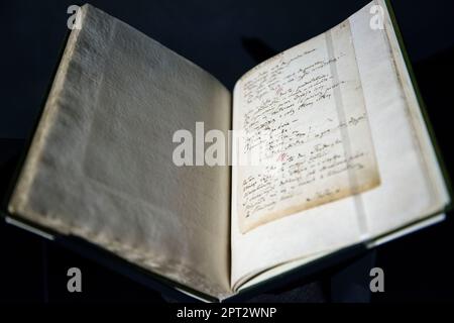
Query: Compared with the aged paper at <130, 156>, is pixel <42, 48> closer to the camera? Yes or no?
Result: No
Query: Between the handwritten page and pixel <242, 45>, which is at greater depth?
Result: pixel <242, 45>
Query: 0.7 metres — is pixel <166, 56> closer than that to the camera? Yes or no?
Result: No
